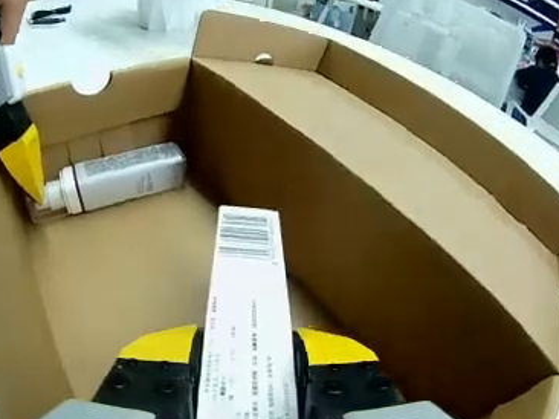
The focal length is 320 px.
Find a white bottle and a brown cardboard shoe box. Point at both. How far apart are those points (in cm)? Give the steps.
White bottle: at (116, 178), depth ≈ 21.2 cm
Brown cardboard shoe box: at (394, 196), depth ≈ 13.5 cm
Gap in the image plane ≈ 15.5 cm
Depth gap = 21.2 - 13.5 = 7.7 cm
Total distance = sqrt(gap in the image plane^2 + depth gap^2) = sqrt(15.5^2 + 7.7^2) = 17.3 cm
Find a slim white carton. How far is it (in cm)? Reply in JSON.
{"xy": [246, 349], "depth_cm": 8.9}
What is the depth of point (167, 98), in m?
0.230
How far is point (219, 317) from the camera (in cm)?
9.9
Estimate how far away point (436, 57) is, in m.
0.735
